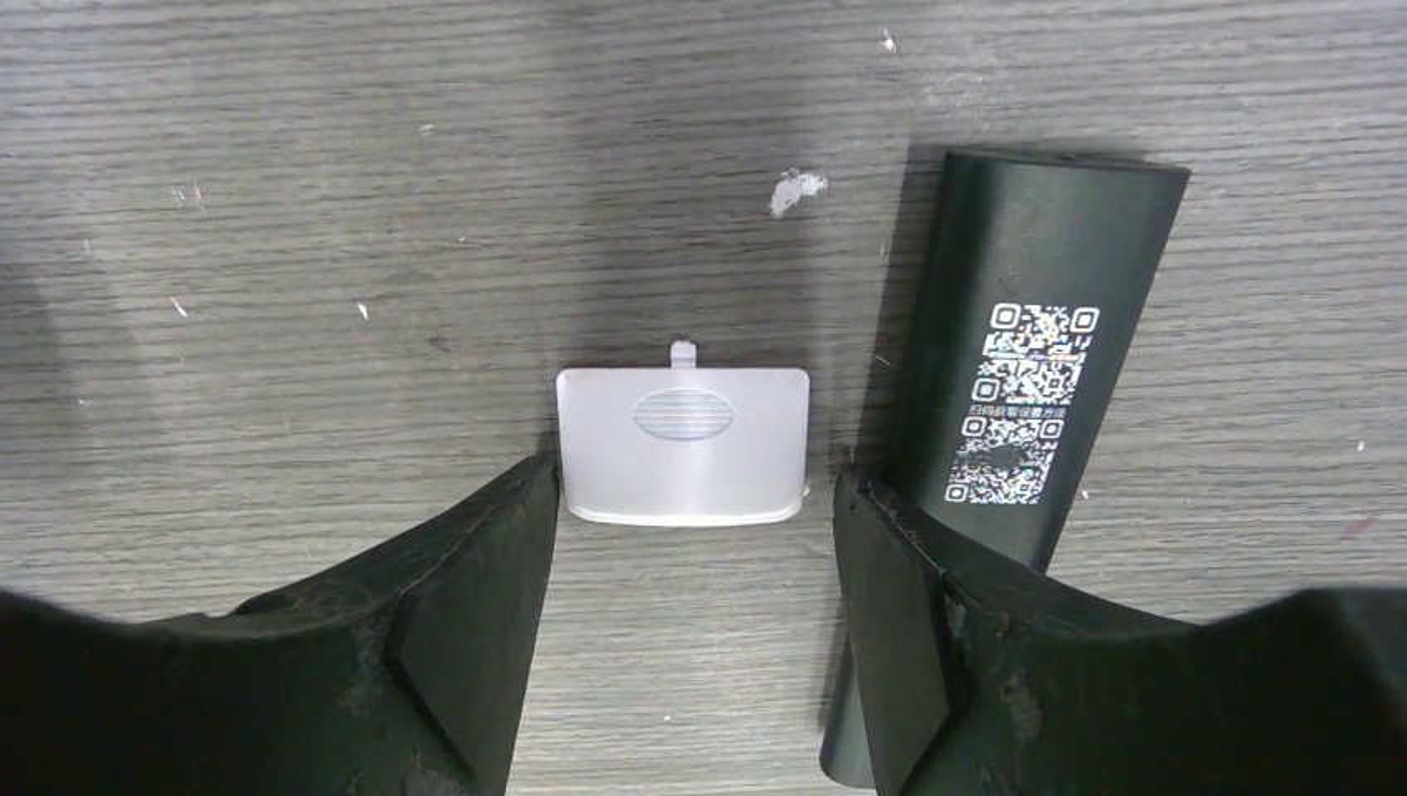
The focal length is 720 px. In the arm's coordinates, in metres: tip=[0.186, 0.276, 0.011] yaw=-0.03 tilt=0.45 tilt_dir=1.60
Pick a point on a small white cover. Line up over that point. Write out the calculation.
Small white cover: pixel (681, 435)
Spot straight below the gripper: (692, 481)
Error right in the picture ~ -0.001 m
Error up in the picture ~ 0.013 m
Picture right, in the arm's axes = (cos(yaw), sin(yaw)) = (cos(-0.03), sin(-0.03)) = (1.000, -0.030)
Picture up, in the arm's axes = (-sin(yaw), cos(yaw)) = (0.030, 1.000)
Move = error right * picture right + error up * picture up = -0.001 * (1.000, -0.030) + 0.013 * (0.030, 1.000) = (-0.001, 0.013) m
Target = tip + move = (0.186, 0.276) + (-0.001, 0.013) = (0.185, 0.289) m
Length of the move = sqrt((-0.001)**2 + 0.013**2) = 0.013 m
Already lined up (within 0.02 m)? 0.013 < 0.02, so yes
